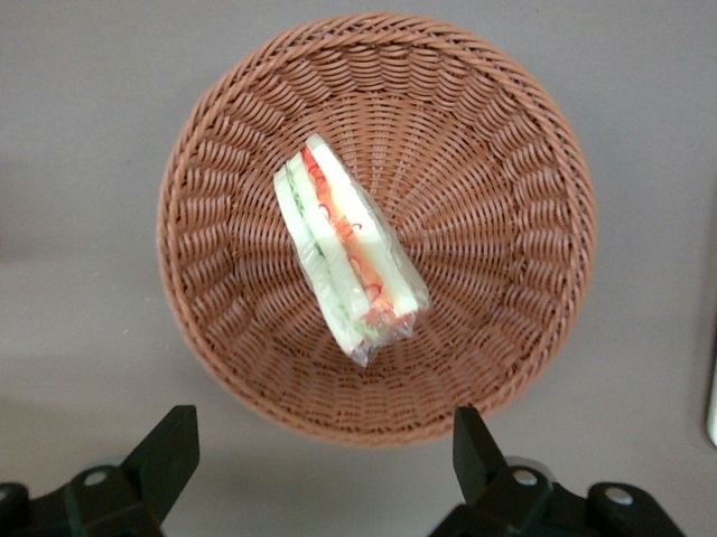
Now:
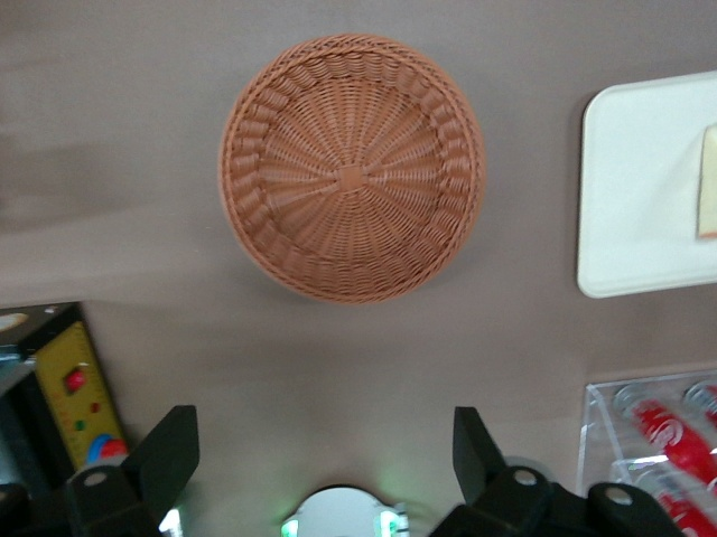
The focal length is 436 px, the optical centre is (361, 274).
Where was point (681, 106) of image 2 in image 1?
out of view
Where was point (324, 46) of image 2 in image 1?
[347, 31]
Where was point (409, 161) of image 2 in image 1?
[464, 228]
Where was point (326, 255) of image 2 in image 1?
[322, 359]
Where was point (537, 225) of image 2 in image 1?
[651, 340]
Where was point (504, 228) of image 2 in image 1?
[600, 341]
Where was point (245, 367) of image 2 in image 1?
[184, 511]
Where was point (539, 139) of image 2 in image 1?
[667, 211]
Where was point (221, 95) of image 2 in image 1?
[185, 105]
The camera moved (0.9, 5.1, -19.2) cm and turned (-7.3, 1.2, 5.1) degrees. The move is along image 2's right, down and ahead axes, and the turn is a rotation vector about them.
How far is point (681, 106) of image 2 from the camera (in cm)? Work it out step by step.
In image 1: out of view, so can't triangulate
Estimated depth ≈ 51.2 cm
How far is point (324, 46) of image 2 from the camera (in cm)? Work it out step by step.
In image 1: (347, 31)
Lens distortion: small
Without the rotation = (347, 31) rotated by (7.3, -1.2, -5.1) degrees = (310, -45)
Shift in y = -45 − 46 = -91 px
Pixels from centre = -45 − 274 = -319 px
Depth = (focal length × move down − pixels from centre × move ahead) / shift = (436 × 5.1 − (-319) × (-19.2)) / (-91) = (2223.6 − 6124.8) / (-91) = -3901.2 / (-91) = 42.9 cm
